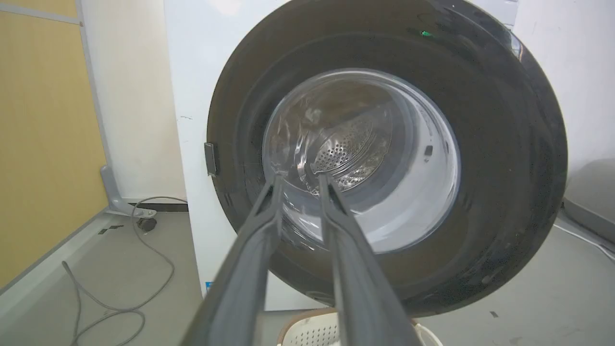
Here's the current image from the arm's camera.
(1) What's the camera's distance to the surface at x=166, y=157? (in mm) Reply in plain English.
Solution: The depth of the surface at x=166, y=157 is 984 mm.
(2) What's the camera's distance to the surface at x=199, y=240? (in mm) Reply in plain English.
Solution: The depth of the surface at x=199, y=240 is 519 mm.
(3) What's the camera's distance to the surface at x=192, y=134? (in mm) Reply in plain English.
Solution: The depth of the surface at x=192, y=134 is 426 mm.
(4) What's the camera's distance to the surface at x=531, y=320? (in mm) Reply in plain English.
Solution: The depth of the surface at x=531, y=320 is 640 mm.
(5) What's the camera's distance to the surface at x=173, y=217? (in mm) Reply in plain English.
Solution: The depth of the surface at x=173, y=217 is 1043 mm.
(6) What's the camera's distance to the surface at x=76, y=228? (in mm) Reply in plain English.
Solution: The depth of the surface at x=76, y=228 is 805 mm.
(7) What's the distance from my viewpoint to the surface at x=551, y=293? (in mm) Reply in plain English.
Solution: Measured from the camera, the surface at x=551, y=293 is 725 mm away.
